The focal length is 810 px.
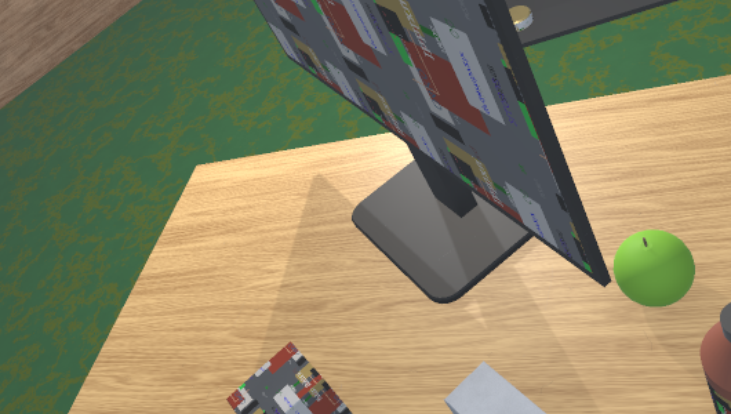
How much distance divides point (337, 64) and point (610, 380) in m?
0.427

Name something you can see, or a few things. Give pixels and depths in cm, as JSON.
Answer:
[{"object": "monitor", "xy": [396, 35], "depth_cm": 64.8}]

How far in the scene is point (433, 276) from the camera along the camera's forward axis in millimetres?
884

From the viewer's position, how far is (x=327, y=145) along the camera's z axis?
3.775 ft

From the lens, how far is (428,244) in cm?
91.9

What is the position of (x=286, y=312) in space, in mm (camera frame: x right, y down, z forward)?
(-92, 122, 958)

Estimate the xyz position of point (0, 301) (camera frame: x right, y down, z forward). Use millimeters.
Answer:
(-1087, 280, 2463)

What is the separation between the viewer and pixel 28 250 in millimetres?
2599

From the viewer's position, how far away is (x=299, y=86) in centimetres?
258.4

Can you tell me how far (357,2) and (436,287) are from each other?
0.334 metres

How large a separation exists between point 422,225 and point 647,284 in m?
0.295

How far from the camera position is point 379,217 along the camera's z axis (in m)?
0.985

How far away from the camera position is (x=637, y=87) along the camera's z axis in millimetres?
1920

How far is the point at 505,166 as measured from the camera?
0.640 meters

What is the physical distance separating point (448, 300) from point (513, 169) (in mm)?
263
